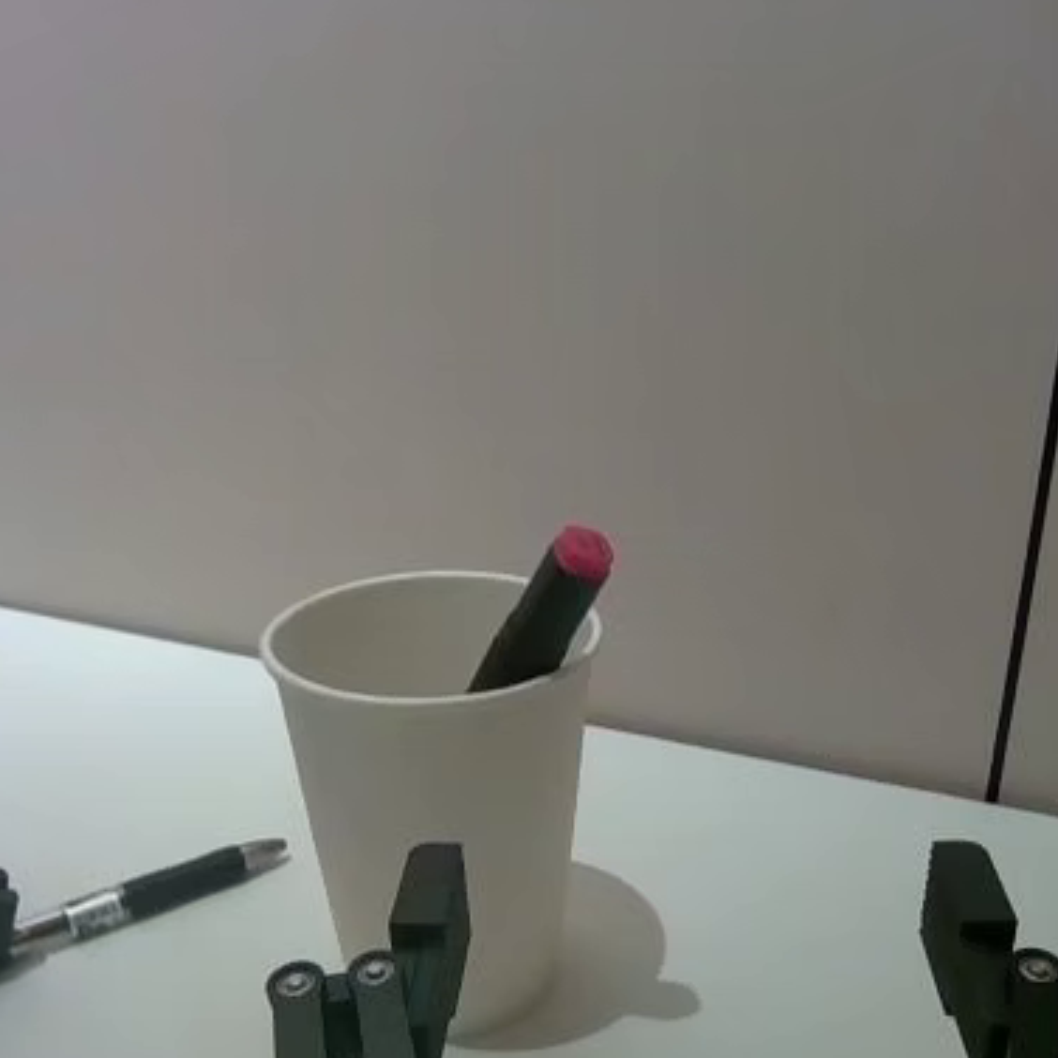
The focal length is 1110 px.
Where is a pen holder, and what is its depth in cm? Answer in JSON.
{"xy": [426, 789], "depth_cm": 26.8}
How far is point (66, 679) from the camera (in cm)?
51.9
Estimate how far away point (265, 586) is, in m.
0.53
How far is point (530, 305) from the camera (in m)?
0.43
